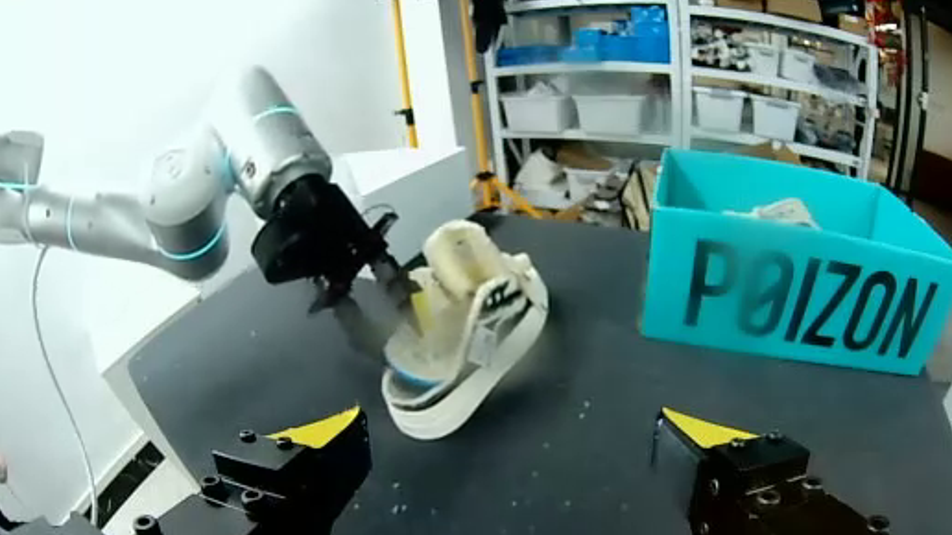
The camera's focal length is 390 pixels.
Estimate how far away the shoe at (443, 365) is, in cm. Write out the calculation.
Real size ≈ 20.0 cm
Endpoints: (409, 435), (500, 253)
Size in the image = √((500 - 409)² + (435 - 253)²) = 203 px
Depth = focal length × real size / size in the image = 390 × 20.0 / 203 = 38.4 cm
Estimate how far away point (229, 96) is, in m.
0.300
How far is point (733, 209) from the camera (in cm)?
55.0
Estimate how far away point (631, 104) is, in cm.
198.5
